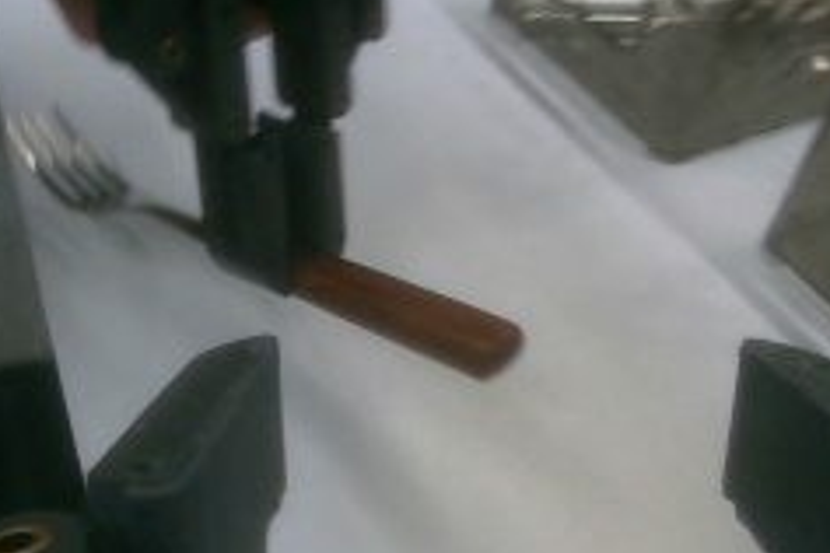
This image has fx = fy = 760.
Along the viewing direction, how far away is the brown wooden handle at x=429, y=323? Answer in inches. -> 6.8in
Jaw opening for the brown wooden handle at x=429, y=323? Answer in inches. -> 0.5in
